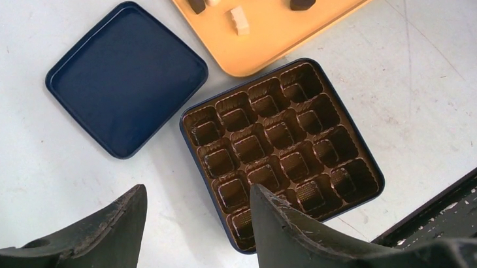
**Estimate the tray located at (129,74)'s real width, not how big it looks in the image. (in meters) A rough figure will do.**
0.19 meters

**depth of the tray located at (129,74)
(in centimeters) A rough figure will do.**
41 centimeters

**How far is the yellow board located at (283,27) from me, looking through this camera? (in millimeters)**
404 millimeters

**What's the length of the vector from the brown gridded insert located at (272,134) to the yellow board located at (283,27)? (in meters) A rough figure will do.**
0.17 meters

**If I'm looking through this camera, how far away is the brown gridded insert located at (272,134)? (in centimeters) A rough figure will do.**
36 centimeters

